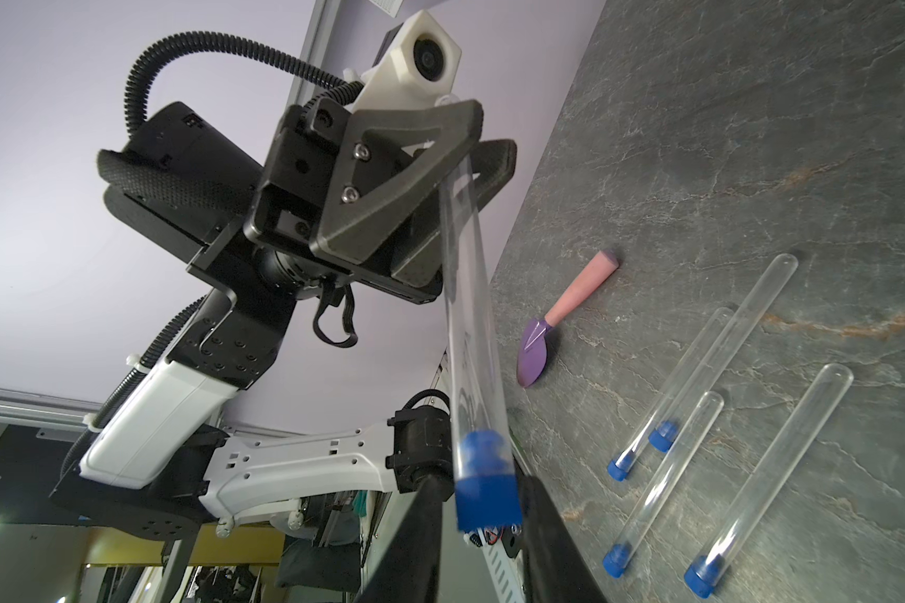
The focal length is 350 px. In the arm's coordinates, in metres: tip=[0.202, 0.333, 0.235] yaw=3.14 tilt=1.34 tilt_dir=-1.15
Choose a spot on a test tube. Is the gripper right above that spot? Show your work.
Test tube: at (829, 386)
Spot straight below the gripper: (851, 541)
Error right in the picture ≈ 0.027 m (as if seen from straight overhead; perspective puts the point's pixel left of the landing spot)
Error up in the picture ≈ 0.070 m
Picture right, in the arm's axes = (cos(yaw), sin(yaw)) = (cos(3.14), sin(3.14)) = (-1.000, 0.002)
Picture up, in the arm's axes = (-sin(yaw), cos(yaw)) = (-0.002, -1.000)
Move = error right * picture right + error up * picture up = 0.027 * (-1.000, 0.002) + 0.070 * (-0.002, -1.000) = (-0.027, -0.070) m
Goal = tip + move = (0.202, 0.333) + (-0.027, -0.070) = (0.175, 0.263) m
Length of the move = sqrt((-0.027)^2 + (-0.070)^2) = 0.075 m
Lined up (within 0.02 m)? 0.075 >= 0.02, so no
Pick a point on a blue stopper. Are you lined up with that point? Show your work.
Blue stopper: at (616, 559)
Spot straight below the gripper: (851, 541)
Error right in the picture ≈ -0.147 m
Error up in the picture ≈ -0.003 m
Picture right, in the arm's axes = (cos(yaw), sin(yaw)) = (cos(3.14), sin(3.14)) = (-1.000, 0.002)
Picture up, in the arm's axes = (-sin(yaw), cos(yaw)) = (-0.002, -1.000)
Move = error right * picture right + error up * picture up = -0.147 * (-1.000, 0.002) + (-0.003) * (-0.002, -1.000) = (0.147, 0.003) m
Goal = tip + move = (0.202, 0.333) + (0.147, 0.003) = (0.349, 0.336) m
Length of the move = sqrt(0.147^2 + 0.003^2) = 0.147 m
Lined up (within 0.02 m)? 0.147 >= 0.02, so no
